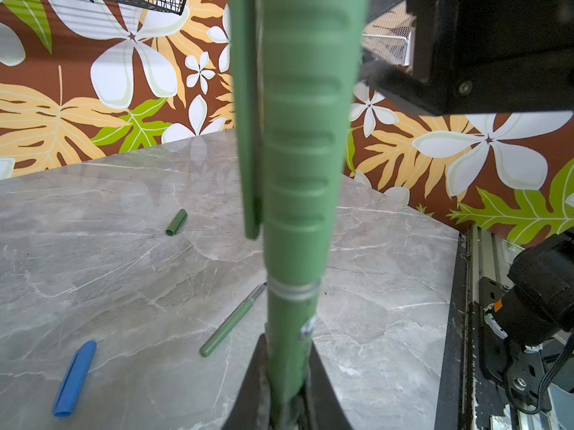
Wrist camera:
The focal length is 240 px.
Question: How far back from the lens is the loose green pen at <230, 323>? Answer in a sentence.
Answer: Measured from the camera, the loose green pen at <230, 323> is 0.294 metres away.

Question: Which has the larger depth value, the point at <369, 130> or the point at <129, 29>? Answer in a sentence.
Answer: Of the pair the point at <369, 130> and the point at <129, 29>, the one farther out is the point at <369, 130>.

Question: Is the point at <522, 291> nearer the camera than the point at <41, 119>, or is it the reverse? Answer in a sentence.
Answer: Between the point at <522, 291> and the point at <41, 119>, the one that comes first in depth is the point at <522, 291>.

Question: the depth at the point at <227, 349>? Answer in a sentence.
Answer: From where the picture was taken, the point at <227, 349> is about 0.276 metres away.

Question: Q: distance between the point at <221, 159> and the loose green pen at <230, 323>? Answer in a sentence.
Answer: The Euclidean distance from the point at <221, 159> to the loose green pen at <230, 323> measures 0.425 metres.

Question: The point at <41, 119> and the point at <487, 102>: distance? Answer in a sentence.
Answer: distance from the point at <41, 119> to the point at <487, 102> is roughly 0.621 metres

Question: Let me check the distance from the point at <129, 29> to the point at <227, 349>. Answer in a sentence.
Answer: The distance from the point at <129, 29> to the point at <227, 349> is 0.573 metres.

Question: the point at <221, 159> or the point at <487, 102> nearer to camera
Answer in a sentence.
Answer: In this photo, of the point at <221, 159> and the point at <487, 102>, the one closer to the camera is the point at <487, 102>.

